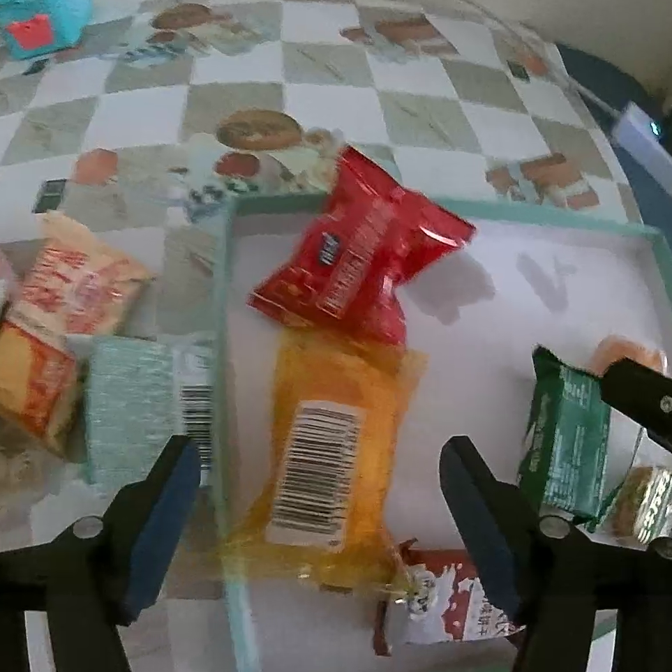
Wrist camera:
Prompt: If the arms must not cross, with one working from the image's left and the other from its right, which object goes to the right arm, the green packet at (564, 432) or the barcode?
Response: the green packet

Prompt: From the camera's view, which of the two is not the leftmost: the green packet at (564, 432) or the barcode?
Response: the green packet

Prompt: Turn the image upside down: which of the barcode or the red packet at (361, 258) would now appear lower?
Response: the red packet

